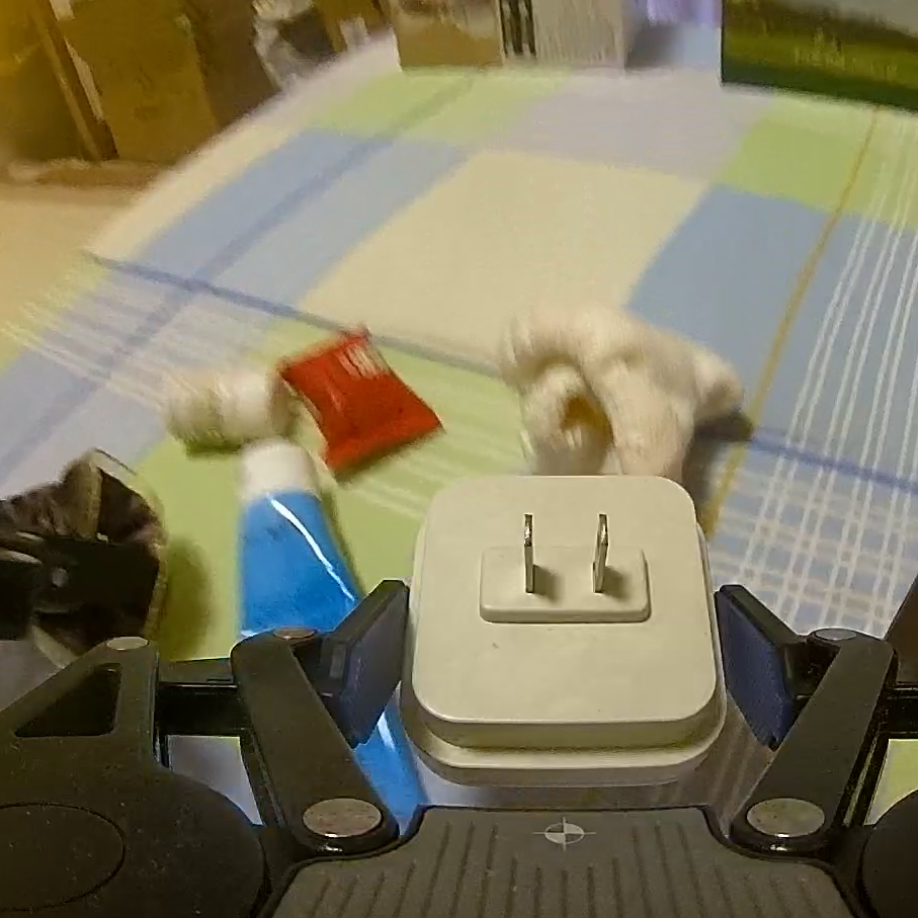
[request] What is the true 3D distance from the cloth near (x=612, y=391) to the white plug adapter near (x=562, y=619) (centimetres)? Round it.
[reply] about 11 centimeters
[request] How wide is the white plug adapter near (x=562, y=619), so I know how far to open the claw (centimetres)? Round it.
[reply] about 5 centimeters
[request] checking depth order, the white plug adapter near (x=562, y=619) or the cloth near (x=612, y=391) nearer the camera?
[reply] the white plug adapter
